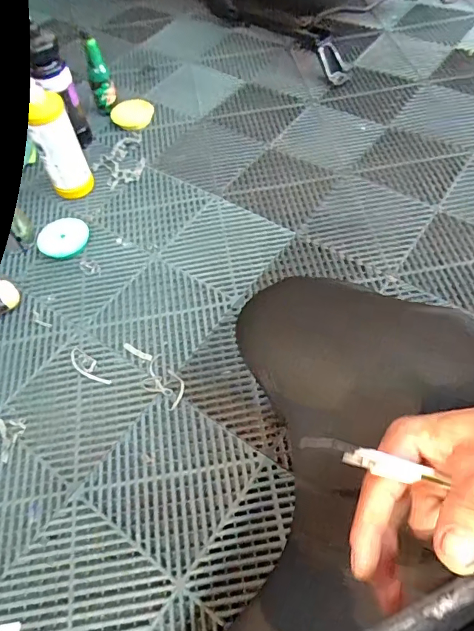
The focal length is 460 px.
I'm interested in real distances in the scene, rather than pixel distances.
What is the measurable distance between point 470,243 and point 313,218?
294 millimetres

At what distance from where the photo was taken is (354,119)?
1066mm

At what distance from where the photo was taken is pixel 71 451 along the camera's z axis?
0.691 metres

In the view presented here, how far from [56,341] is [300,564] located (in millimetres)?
571

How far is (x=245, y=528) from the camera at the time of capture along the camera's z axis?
2.036ft

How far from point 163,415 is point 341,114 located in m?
0.809

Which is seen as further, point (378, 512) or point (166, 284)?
point (166, 284)

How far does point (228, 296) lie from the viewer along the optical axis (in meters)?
0.826

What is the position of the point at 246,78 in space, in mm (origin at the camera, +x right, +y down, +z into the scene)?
(24, -608, 1180)

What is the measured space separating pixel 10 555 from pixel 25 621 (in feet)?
0.282

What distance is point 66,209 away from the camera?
971 mm

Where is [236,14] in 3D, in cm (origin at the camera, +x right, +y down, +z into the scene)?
(-0.3, -84.7, 129.4)

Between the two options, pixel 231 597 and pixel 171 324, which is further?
pixel 171 324

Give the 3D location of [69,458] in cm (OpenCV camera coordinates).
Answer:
(-24.9, 21.3, 68.4)

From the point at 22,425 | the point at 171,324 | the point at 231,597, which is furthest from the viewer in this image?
the point at 171,324

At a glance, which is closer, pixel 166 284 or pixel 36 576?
pixel 36 576

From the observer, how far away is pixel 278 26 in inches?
46.10

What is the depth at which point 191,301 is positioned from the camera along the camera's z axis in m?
0.827

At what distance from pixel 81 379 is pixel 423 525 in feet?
1.956

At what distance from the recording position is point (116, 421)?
71.4 cm

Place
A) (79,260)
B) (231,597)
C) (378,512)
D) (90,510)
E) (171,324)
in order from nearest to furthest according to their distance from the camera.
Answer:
1. (378,512)
2. (231,597)
3. (90,510)
4. (171,324)
5. (79,260)

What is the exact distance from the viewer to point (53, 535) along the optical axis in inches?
24.78

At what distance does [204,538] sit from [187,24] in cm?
128.1
